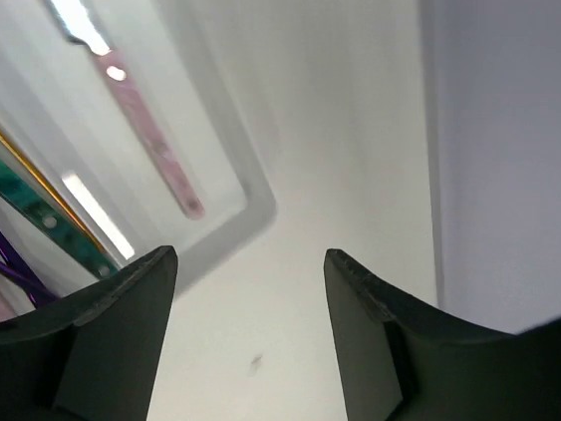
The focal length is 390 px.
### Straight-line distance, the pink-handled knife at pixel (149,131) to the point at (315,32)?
0.131 m.

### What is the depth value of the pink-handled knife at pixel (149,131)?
0.219 m.

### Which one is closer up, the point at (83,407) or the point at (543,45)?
The point at (83,407).

